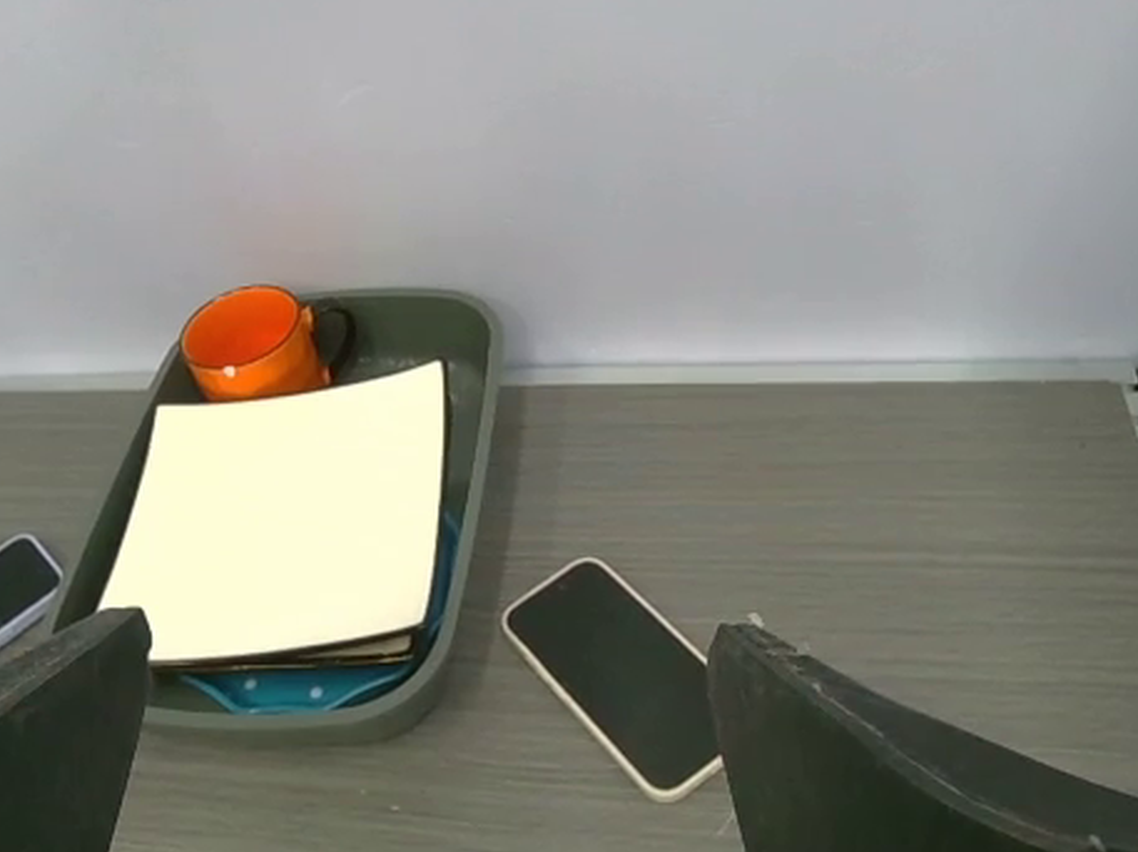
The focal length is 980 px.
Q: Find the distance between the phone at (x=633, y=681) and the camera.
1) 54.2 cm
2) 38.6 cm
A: 1
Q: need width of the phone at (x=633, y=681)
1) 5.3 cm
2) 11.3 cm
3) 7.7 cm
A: 3
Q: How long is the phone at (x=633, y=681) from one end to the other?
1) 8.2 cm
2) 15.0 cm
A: 2
